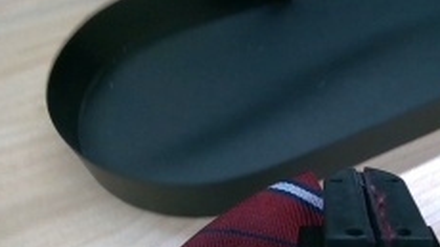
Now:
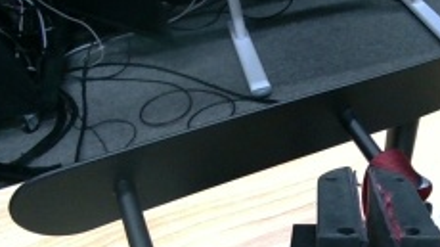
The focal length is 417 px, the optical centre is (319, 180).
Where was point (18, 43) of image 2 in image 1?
out of view
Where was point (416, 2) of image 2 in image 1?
out of view
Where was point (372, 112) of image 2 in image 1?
moved
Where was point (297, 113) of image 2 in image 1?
moved
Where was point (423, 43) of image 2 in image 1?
out of view
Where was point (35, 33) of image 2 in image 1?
out of view
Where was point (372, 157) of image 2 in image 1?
moved
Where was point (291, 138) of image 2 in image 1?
moved
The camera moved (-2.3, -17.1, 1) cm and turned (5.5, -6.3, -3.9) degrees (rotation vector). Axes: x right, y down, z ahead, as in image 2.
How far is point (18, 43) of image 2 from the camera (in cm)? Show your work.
In image 1: out of view, so can't triangulate
Depth ≈ 136.8 cm
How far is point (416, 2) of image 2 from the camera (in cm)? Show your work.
In image 1: out of view, so can't triangulate
Depth ≈ 168.3 cm
